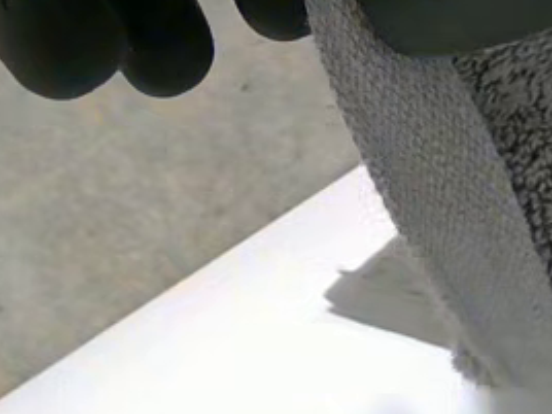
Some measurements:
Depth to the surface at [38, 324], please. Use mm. 617 millimeters
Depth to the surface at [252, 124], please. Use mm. 623 millimeters
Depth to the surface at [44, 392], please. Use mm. 579 millimeters
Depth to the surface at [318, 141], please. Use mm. 636 millimeters
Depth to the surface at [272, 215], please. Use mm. 638 millimeters
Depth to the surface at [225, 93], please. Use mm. 615 millimeters
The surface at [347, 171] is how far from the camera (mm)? 644 millimeters
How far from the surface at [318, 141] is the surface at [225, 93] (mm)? 82 millimeters
